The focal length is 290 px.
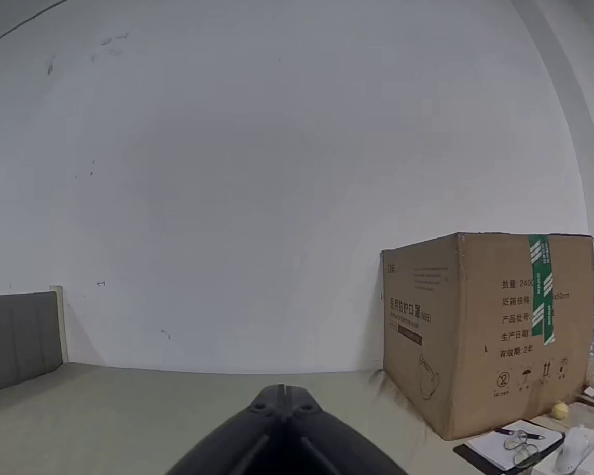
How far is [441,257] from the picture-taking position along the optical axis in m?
0.68

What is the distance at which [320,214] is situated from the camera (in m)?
1.22

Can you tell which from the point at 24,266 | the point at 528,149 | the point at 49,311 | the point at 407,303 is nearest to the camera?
the point at 407,303

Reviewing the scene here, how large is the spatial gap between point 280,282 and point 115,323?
2.588 ft

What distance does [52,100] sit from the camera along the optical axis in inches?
50.12

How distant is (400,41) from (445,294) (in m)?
1.44

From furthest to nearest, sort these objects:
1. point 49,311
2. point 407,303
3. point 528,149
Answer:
point 528,149, point 49,311, point 407,303

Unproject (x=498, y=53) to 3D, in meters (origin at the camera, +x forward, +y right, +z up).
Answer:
(1.393, 1.304, 1.216)

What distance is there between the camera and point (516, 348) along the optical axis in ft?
1.82

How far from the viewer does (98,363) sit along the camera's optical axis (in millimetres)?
1105

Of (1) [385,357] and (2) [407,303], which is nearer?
(2) [407,303]

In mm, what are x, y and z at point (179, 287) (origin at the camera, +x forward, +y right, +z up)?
(1169, -495, -204)

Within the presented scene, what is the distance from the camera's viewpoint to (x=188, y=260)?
1.18 meters

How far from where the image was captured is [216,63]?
1310mm

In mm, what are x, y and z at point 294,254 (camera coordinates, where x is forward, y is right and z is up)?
(1199, -10, -68)

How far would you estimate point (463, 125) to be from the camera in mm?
1297

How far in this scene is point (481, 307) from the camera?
571 mm

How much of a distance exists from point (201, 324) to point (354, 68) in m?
1.40

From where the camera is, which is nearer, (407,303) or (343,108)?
(407,303)

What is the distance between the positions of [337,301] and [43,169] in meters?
1.70

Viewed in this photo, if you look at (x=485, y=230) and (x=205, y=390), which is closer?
(x=205, y=390)

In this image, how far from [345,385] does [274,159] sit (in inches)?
37.37

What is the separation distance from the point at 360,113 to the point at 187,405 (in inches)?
53.90
